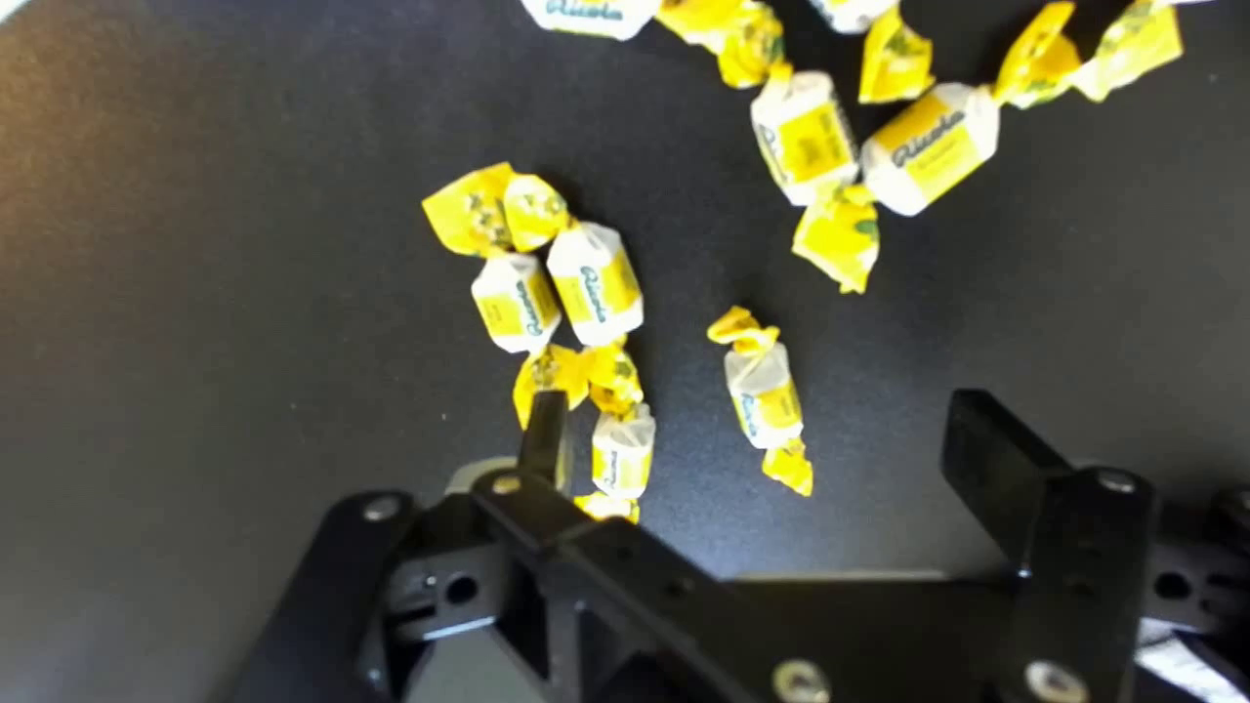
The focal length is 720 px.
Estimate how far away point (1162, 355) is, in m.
0.164
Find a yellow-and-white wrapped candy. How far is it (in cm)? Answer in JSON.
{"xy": [765, 399], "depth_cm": 16.8}
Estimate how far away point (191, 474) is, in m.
0.229
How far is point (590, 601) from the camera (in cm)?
8.8
